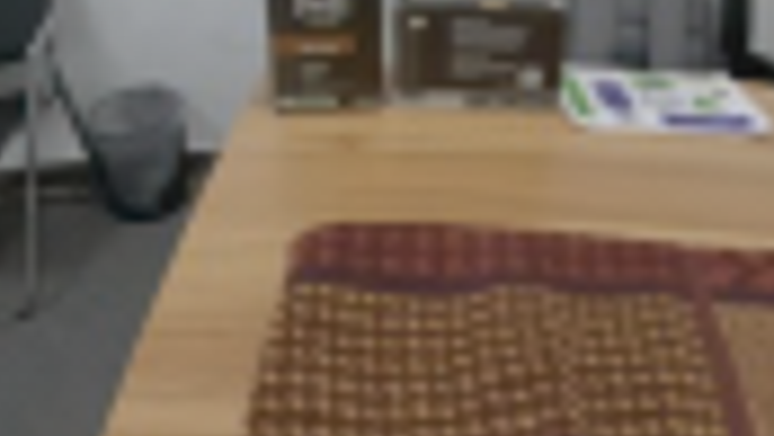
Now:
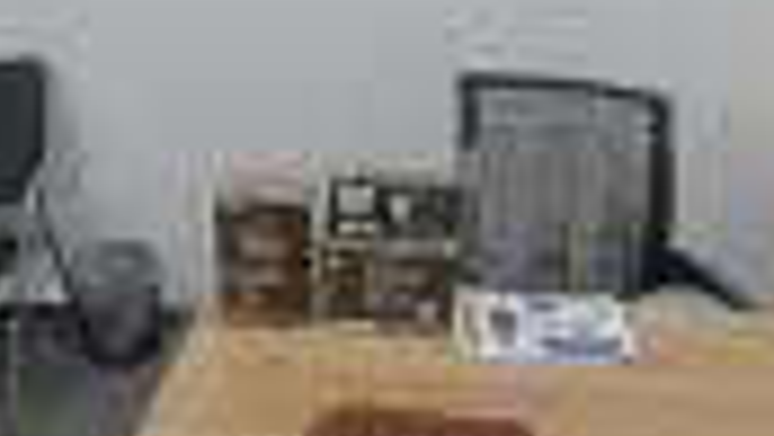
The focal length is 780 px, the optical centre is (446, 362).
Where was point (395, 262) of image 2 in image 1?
[490, 18]
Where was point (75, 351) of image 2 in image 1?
[96, 209]
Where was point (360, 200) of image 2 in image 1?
out of view
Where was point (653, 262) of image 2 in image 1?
[737, 62]
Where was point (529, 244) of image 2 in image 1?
[607, 37]
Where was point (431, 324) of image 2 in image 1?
[535, 94]
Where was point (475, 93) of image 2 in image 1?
out of view
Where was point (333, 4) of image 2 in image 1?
out of view
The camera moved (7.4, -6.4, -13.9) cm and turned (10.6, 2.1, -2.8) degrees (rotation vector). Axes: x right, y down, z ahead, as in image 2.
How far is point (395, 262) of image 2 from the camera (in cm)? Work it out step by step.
Match in image 1: (490, 18)
Lens distortion: too large to triangulate
Depth ≈ 77.7 cm
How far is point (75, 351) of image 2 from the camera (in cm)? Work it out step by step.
Match in image 1: (96, 209)
Lens distortion: too large to triangulate
Depth ≈ 203.0 cm
